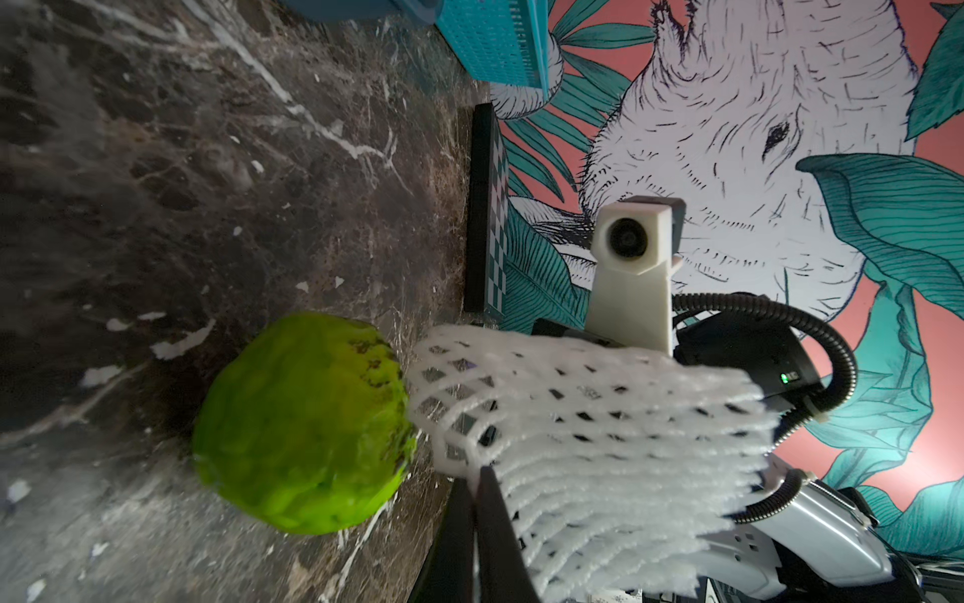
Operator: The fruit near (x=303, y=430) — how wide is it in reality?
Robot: approximately 6.8 centimeters
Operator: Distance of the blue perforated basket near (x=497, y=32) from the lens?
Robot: approximately 32.4 centimeters
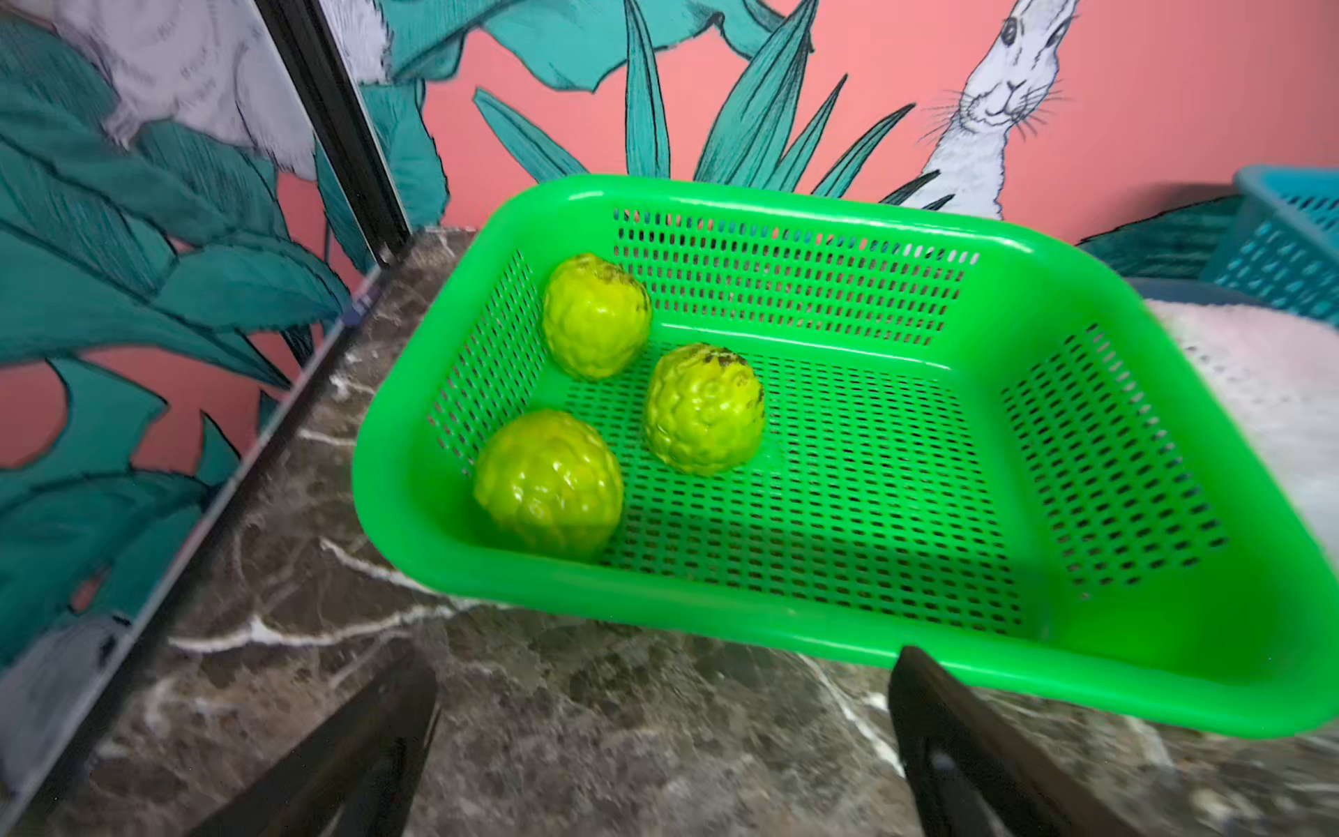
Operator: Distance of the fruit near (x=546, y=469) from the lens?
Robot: approximately 20.9 centimeters
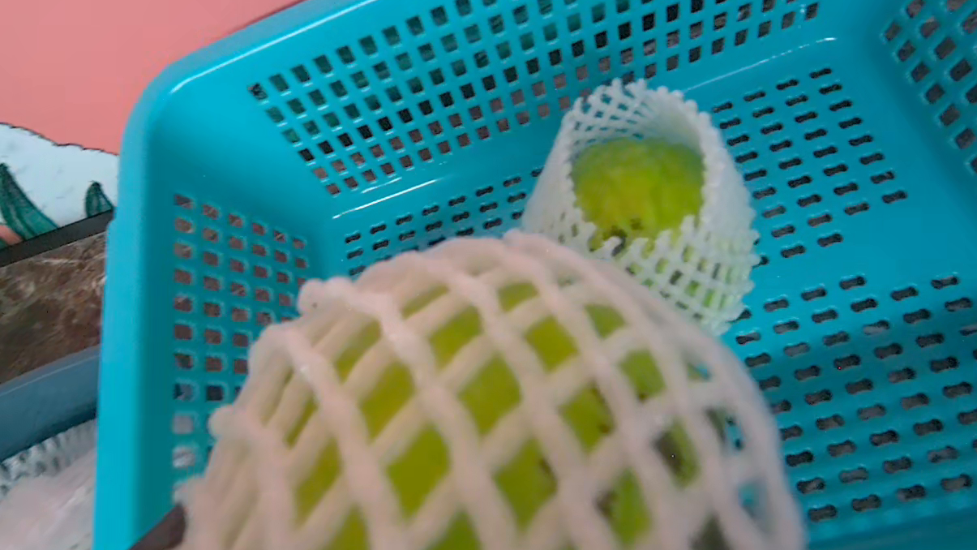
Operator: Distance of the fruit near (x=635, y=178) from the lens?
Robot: approximately 17.7 centimeters
